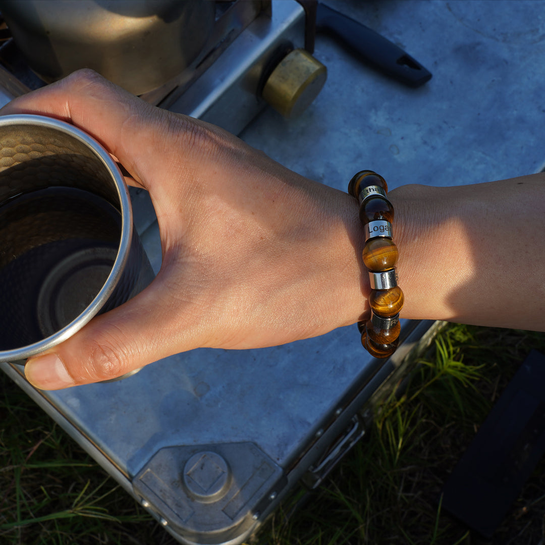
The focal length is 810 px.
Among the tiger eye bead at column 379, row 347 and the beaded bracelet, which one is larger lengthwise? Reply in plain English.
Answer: the beaded bracelet
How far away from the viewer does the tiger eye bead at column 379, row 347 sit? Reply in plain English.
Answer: Looks like 11.8 inches.
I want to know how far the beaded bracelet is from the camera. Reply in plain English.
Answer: It's roughly 11.0 inches from the lens.
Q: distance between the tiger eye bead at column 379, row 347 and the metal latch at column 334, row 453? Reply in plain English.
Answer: About 3.4 inches.
